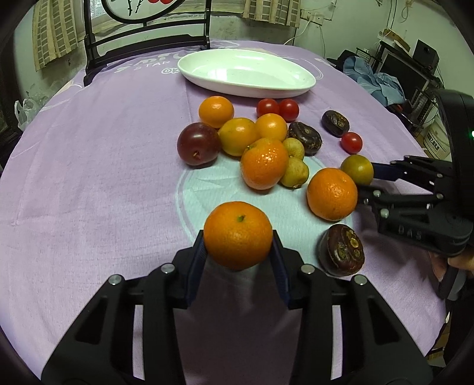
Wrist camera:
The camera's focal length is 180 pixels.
What translation vector, in mm, points from the camera to the mandarin? Axes: x right, y forward, z up. (1, 96, -26)
